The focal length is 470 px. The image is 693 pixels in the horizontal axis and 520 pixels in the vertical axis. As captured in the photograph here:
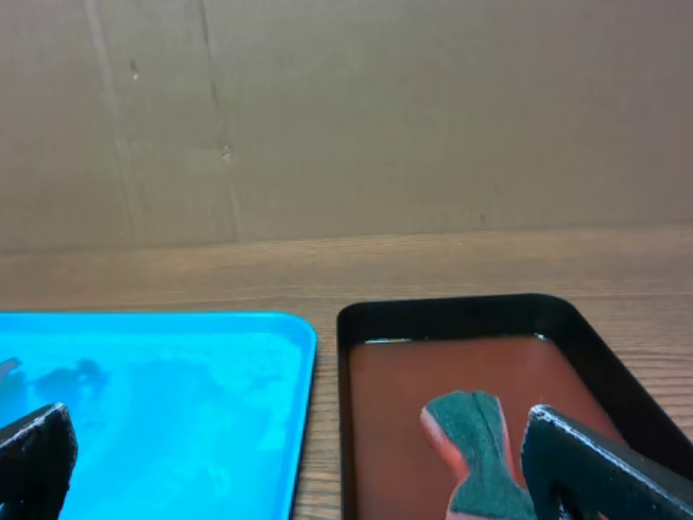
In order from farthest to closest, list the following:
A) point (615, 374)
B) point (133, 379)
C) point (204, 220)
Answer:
point (204, 220)
point (133, 379)
point (615, 374)

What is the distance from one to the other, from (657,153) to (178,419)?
60.7cm

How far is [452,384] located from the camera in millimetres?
368

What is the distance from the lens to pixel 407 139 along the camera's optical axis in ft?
1.929

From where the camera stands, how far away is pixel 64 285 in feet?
1.809

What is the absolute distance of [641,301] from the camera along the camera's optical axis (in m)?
0.470

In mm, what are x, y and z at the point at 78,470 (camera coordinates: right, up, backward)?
(-182, -143, -299)

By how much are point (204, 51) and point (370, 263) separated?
12.73 inches

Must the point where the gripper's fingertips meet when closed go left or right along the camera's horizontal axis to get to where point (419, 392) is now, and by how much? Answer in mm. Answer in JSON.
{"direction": "right", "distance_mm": 64}

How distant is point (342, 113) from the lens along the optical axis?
1.885 feet

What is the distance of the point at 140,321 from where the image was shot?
17.70 inches

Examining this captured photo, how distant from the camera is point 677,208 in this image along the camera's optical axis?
0.623 metres

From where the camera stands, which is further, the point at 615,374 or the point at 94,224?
the point at 94,224

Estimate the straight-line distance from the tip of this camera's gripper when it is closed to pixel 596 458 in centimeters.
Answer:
5.2

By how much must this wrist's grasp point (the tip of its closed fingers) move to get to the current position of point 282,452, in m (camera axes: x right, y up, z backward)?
(-0.033, -0.096, -0.218)

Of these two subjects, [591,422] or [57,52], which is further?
[57,52]

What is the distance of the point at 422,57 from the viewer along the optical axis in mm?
547

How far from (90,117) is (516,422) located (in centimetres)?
59.1

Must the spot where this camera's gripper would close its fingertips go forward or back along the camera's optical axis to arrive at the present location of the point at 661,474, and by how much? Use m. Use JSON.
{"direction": "back", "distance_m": 0.024}

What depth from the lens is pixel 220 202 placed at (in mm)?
626

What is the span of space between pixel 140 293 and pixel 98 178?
0.667ft

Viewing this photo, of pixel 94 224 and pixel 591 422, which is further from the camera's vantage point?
pixel 94 224

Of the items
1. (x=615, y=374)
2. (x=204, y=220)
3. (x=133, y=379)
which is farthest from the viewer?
(x=204, y=220)

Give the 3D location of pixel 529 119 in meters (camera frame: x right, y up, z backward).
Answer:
(0.214, 0.167, -0.576)

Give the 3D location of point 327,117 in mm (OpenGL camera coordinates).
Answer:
(-25, 175, -577)

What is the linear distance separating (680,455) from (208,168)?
1.779ft

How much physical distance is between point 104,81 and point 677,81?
671 millimetres
